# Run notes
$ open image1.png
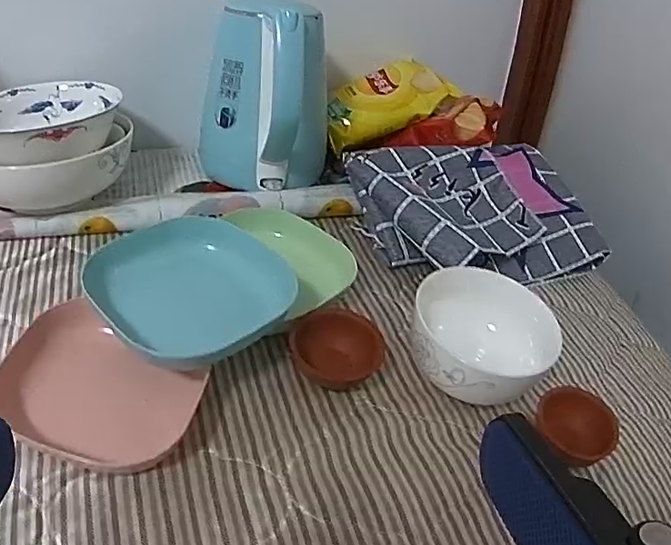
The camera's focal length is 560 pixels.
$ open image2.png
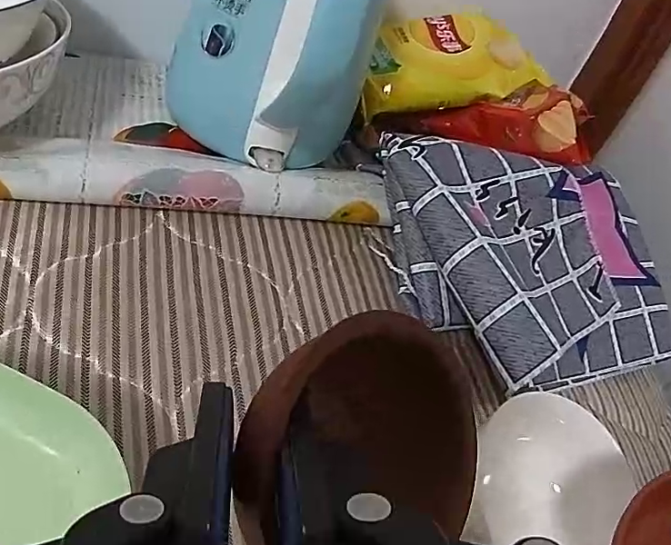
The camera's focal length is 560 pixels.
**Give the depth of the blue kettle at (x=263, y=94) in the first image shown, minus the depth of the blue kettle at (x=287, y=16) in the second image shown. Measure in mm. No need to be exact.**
225 mm.

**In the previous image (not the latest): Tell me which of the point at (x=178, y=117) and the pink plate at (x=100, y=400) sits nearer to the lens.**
The pink plate at (x=100, y=400).

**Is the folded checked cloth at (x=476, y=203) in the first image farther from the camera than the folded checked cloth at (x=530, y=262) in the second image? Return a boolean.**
True

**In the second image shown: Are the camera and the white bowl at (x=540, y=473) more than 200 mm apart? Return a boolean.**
True

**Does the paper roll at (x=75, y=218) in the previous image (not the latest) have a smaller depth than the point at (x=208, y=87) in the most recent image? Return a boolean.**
False

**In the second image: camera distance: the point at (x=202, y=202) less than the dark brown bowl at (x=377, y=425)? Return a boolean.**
False

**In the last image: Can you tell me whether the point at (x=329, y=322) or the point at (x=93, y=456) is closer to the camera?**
The point at (x=93, y=456).

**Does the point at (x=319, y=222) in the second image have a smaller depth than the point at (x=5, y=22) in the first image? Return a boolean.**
True

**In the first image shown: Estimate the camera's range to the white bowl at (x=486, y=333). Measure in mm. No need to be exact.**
Approx. 453 mm.

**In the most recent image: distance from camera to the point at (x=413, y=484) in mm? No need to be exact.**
Approx. 130 mm.

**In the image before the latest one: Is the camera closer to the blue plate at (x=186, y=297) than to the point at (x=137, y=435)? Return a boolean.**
False

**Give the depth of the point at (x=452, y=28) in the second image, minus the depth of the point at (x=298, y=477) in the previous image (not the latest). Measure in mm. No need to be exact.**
120 mm.

